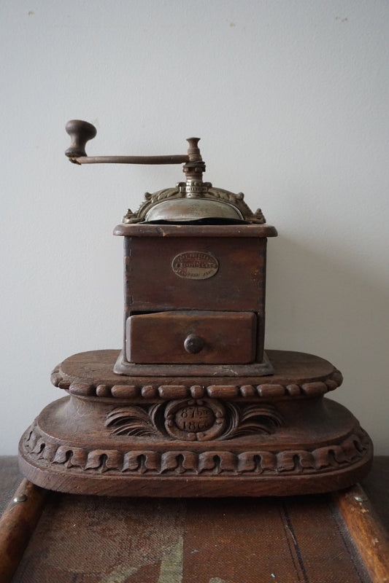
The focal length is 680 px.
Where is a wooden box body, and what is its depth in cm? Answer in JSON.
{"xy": [193, 298], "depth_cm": 58.5}
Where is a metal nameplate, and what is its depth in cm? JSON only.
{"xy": [195, 264], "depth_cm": 58.0}
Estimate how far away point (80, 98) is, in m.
0.709
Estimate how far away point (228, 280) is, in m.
0.583
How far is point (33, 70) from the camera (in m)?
0.706
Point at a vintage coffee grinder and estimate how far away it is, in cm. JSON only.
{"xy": [192, 368], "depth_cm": 58.3}
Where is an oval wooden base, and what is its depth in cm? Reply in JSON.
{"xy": [195, 433], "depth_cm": 57.3}
